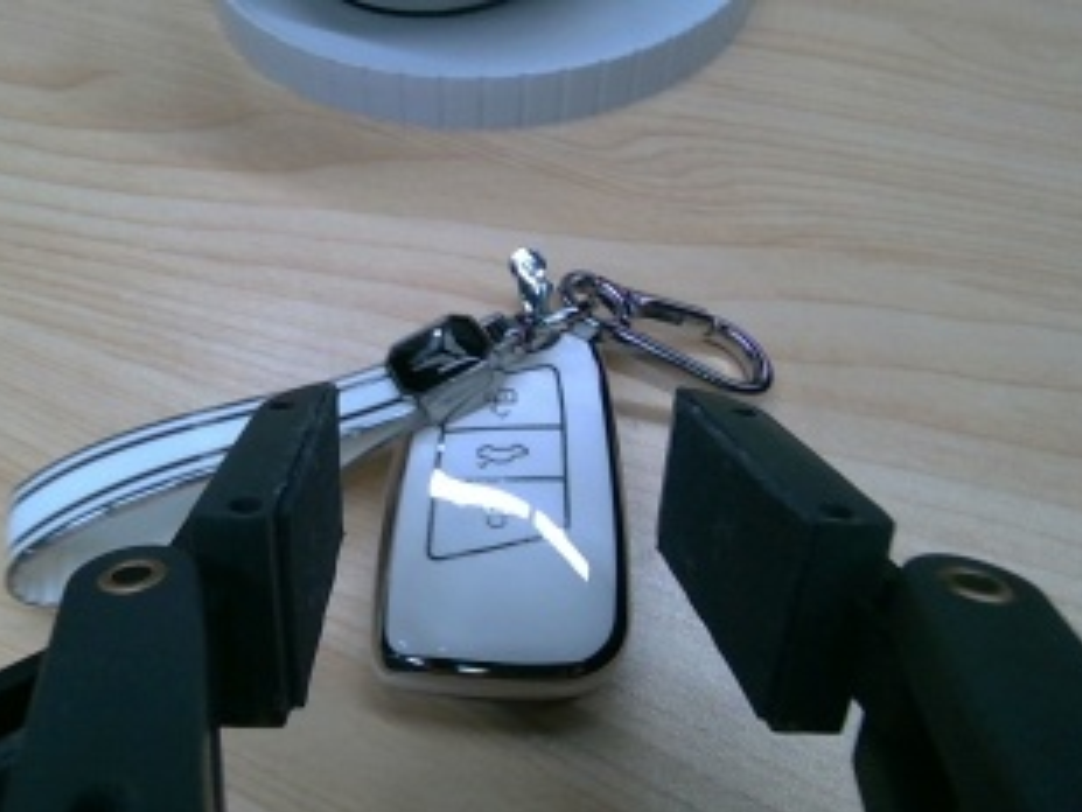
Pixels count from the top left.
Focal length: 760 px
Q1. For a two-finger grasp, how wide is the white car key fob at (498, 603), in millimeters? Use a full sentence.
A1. The physical width of the white car key fob at (498, 603) comes out to 36 mm.

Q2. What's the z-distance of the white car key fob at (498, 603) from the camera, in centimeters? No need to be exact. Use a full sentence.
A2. Along the camera's viewing axis, the white car key fob at (498, 603) is 12 cm out.

